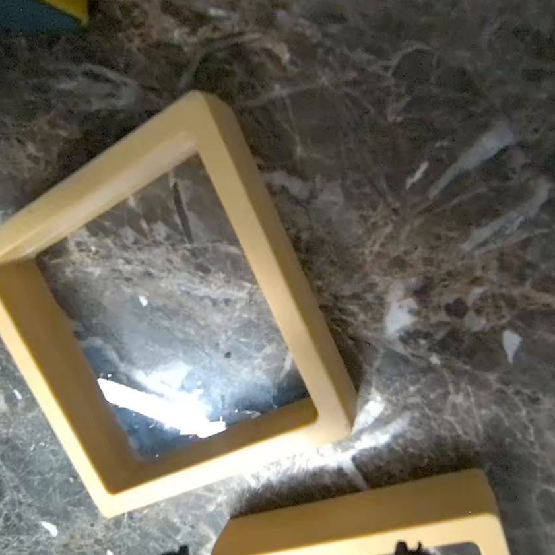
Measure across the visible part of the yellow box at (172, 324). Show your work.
Actual span: about 8.9 cm
Edge pixels: (84, 167), (252, 468)
Apparent span = sqrt((252 - 84)^2 + (468 - 167)^2) = 345 px
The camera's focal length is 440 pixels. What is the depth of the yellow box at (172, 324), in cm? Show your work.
Distance from the camera = focal length * actual span / apparent span = 440 * 8.9 / 345 = 11.4 cm
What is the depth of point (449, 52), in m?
0.107
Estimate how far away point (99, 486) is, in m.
0.142
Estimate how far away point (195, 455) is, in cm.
14.1
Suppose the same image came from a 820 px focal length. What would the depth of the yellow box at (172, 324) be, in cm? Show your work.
Distance from the camera = focal length * actual span / apparent span = 820 * 8.9 / 345 = 21.2 cm
